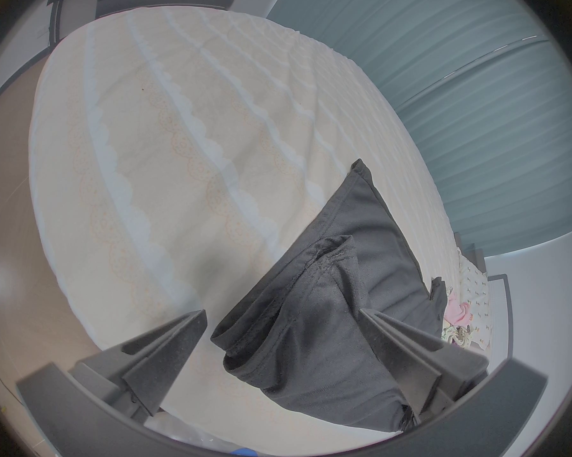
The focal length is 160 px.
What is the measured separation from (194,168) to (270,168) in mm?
67

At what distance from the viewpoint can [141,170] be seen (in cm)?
8.9

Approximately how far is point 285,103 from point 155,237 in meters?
0.219

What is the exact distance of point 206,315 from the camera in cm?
8.8

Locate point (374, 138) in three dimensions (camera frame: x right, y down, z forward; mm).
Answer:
(212, -214, 339)

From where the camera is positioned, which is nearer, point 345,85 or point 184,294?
point 184,294

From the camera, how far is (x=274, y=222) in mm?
138

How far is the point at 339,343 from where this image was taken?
0.452 ft

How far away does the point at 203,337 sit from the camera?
88 millimetres

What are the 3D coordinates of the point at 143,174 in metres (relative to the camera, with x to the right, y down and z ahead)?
(-0.099, -0.038, 0.089)

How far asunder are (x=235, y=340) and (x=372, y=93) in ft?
3.235

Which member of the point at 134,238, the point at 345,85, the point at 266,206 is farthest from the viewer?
the point at 345,85

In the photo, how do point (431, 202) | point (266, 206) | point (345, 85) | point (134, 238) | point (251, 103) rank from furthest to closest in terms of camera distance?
point (431, 202) → point (345, 85) → point (251, 103) → point (266, 206) → point (134, 238)

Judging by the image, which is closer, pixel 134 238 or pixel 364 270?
pixel 134 238

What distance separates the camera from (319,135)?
0.688 ft

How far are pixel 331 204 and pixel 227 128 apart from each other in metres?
0.134

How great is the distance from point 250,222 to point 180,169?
68 mm

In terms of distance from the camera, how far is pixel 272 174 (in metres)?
0.149

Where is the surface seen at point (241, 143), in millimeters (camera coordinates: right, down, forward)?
(-40, -78, 139)

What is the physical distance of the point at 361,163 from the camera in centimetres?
23.2

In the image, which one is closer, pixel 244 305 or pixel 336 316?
pixel 244 305

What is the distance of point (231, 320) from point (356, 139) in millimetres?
334

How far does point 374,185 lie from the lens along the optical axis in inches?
10.28
